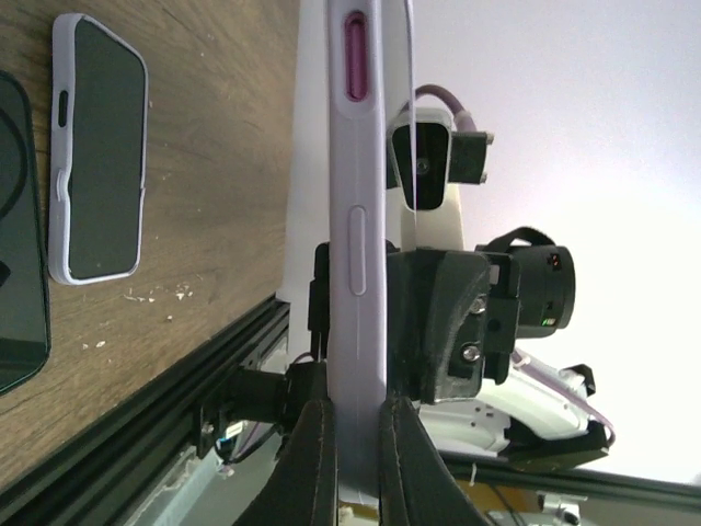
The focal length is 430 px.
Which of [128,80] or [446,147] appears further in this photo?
[128,80]

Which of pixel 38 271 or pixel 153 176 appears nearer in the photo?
pixel 38 271

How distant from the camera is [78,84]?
235mm

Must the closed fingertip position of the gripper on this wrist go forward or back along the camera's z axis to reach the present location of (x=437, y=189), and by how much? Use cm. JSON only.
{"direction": "forward", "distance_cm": 10.3}

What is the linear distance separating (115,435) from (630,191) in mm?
843

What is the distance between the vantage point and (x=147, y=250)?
0.341 m

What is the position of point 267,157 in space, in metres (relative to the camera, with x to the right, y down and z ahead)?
(-0.127, -0.160, 0.625)

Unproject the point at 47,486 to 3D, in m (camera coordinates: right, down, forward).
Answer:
(-0.187, 0.133, 0.258)

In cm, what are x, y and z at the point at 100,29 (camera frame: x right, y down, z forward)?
(-14.9, -13.9, 24.7)

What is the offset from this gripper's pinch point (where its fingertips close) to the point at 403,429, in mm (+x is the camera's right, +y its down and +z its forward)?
(8, -6, -21)

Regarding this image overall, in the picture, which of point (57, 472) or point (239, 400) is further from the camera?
point (239, 400)

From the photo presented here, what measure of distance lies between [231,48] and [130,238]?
0.272 m

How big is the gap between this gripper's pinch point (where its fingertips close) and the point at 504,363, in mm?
141

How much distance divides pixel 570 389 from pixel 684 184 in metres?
0.556

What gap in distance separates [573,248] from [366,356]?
80.6cm

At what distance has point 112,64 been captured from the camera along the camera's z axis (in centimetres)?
26.1

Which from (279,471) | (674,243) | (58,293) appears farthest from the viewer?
(674,243)

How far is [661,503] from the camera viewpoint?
80.6cm

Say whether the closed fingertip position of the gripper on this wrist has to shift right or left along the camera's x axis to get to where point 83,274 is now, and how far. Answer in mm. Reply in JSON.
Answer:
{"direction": "left", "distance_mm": 163}

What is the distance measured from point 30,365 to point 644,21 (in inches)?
37.62

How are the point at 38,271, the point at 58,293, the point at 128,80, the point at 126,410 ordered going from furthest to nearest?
the point at 126,410 → the point at 128,80 → the point at 58,293 → the point at 38,271

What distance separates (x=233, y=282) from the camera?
1.770ft

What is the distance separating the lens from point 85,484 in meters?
0.291

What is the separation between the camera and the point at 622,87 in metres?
0.739

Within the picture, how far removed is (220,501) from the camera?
554 mm

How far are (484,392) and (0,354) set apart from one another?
0.356m

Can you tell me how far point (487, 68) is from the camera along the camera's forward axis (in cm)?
75.8
